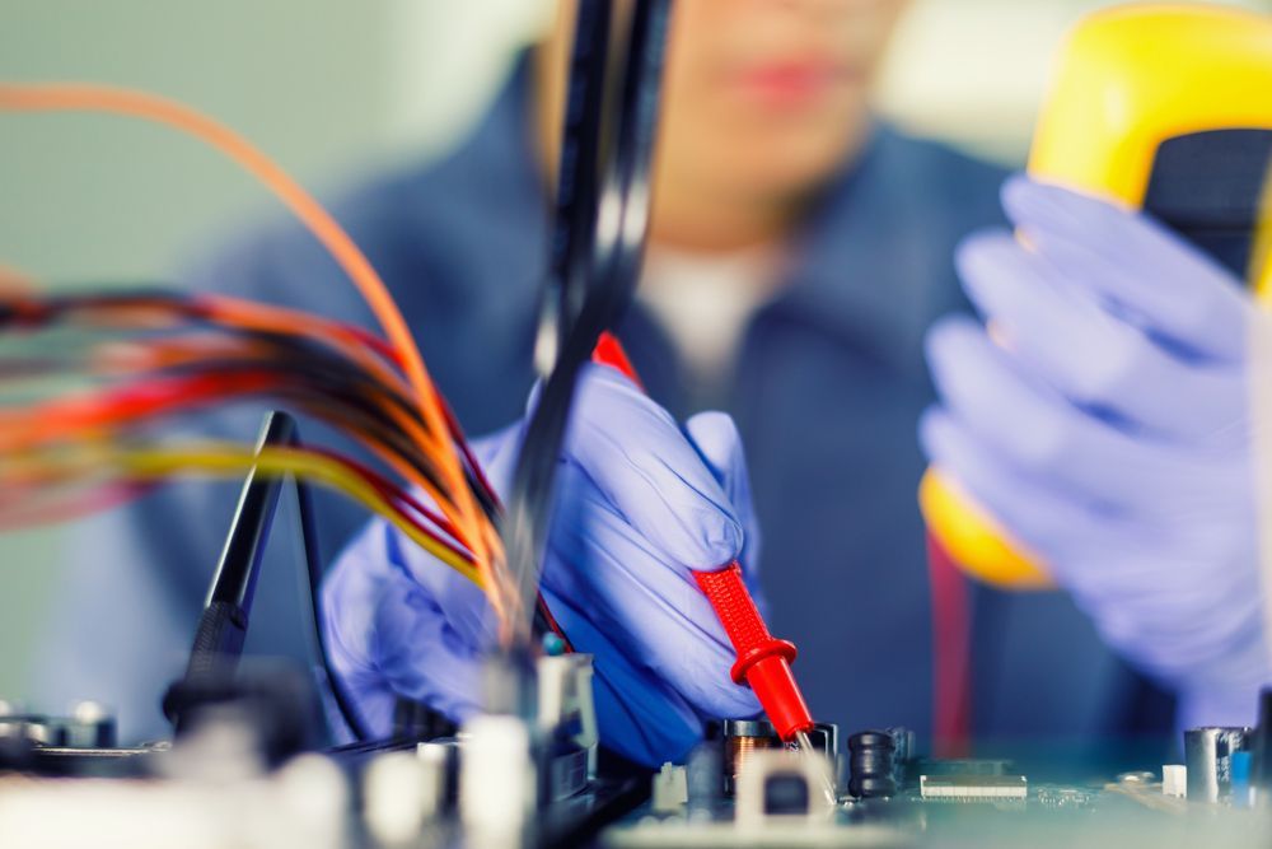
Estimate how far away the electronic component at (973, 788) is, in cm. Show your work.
Edges: (918, 788), (1028, 788)
Physical span ≈ 2.3 cm
Span in pixels = 1028 - 918 = 110 px
Focal length ≈ 3100 px
Distance from the camera = focal length * physical span / span in pixels = 3100 * 2.3 / 110 = 64.8 cm
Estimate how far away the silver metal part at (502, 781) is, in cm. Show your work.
Edges: (497, 715), (497, 848)
Physical span ≈ 2.5 cm
Span in pixels = 848 - 715 = 133 px
Distance from the camera = focal length * physical span / span in pixels = 3100 * 2.5 / 133 = 58.3 cm
